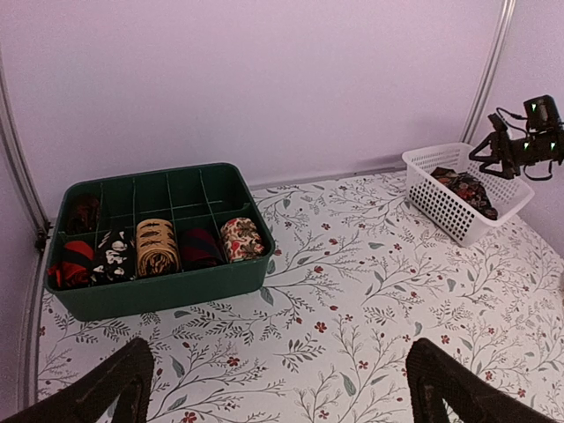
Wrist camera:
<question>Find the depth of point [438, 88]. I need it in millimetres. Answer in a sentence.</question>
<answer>The distance from the camera to point [438, 88] is 690 millimetres.</answer>
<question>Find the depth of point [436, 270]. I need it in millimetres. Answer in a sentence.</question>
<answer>The distance from the camera to point [436, 270] is 489 millimetres.</answer>
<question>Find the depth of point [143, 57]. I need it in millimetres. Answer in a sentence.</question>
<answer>The distance from the camera to point [143, 57] is 407 millimetres.</answer>
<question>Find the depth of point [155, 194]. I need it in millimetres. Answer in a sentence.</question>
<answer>The distance from the camera to point [155, 194] is 497 millimetres.</answer>
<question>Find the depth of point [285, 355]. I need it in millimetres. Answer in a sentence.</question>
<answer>The distance from the camera to point [285, 355] is 348 millimetres.</answer>
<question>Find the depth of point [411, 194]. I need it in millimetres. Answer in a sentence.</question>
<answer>The distance from the camera to point [411, 194] is 627 millimetres.</answer>
